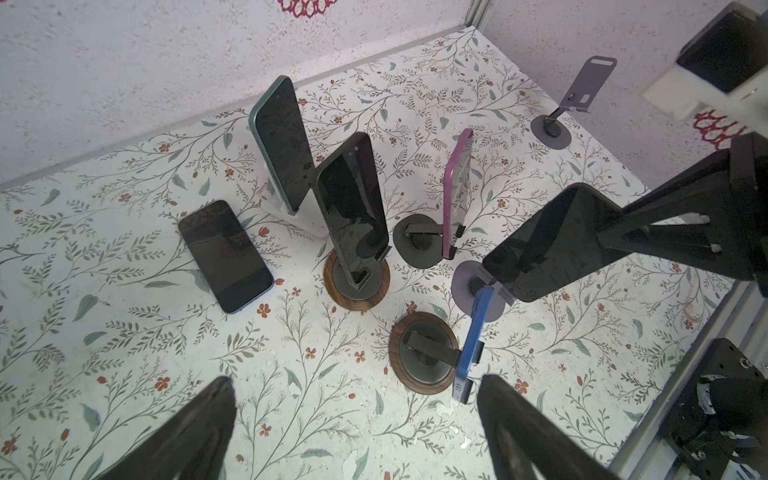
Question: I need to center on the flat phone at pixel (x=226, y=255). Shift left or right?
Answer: left

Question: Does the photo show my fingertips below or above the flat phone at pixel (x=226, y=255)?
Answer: below

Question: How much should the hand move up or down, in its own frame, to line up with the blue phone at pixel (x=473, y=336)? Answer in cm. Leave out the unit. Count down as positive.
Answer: 5.6

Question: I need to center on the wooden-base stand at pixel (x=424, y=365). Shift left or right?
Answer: right

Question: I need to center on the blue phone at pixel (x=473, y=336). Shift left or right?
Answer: right

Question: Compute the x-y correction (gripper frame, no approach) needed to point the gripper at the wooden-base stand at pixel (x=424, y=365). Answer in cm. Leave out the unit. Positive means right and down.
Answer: (8.2, 19.7)

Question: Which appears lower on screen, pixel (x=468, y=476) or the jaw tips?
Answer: pixel (x=468, y=476)

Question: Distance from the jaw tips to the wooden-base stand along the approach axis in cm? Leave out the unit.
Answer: 17.1

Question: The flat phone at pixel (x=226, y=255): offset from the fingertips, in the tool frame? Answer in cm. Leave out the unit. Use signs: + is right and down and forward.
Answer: (-17.7, 9.5, 25.5)

